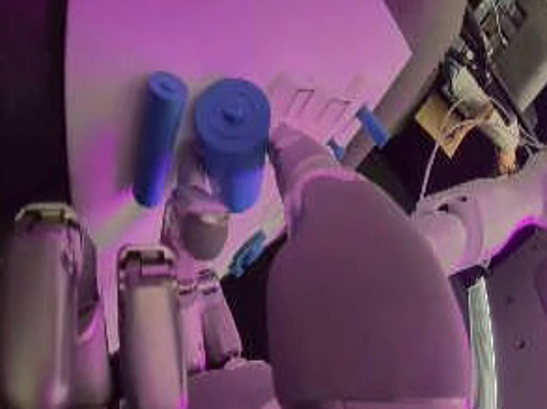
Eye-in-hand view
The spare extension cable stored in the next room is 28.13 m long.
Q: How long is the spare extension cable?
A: The spare extension cable is 28.13 m long.
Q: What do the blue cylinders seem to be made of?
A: They look like they are made of plastic.
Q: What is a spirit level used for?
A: A spirit level is used to check whether a surface is perfectly horizontal or vertical.
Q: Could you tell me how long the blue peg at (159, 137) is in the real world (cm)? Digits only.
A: 4.7
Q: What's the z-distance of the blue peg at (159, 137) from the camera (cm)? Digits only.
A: 8.6
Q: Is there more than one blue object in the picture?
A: Yes, there are several.
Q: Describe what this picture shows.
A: A robotic hand with jointed fingers reaches toward blue cylindrical objects on a pale surface, all under a pinkish-purple light.
